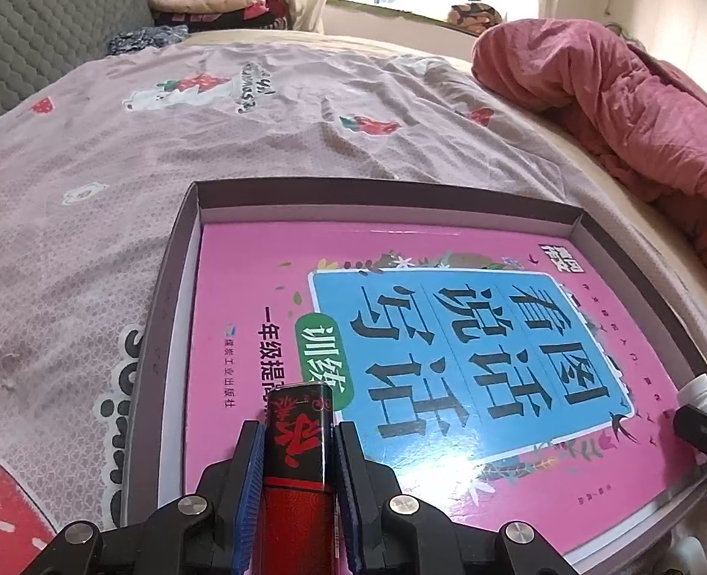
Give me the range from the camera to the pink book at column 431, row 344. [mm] 174 mm
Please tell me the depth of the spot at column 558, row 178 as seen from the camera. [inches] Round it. 17 in
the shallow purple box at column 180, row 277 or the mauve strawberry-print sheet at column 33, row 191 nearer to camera the shallow purple box
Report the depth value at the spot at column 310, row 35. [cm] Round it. 127 cm
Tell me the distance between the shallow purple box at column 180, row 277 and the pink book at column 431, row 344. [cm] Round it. 12 cm
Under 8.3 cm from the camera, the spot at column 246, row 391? nope
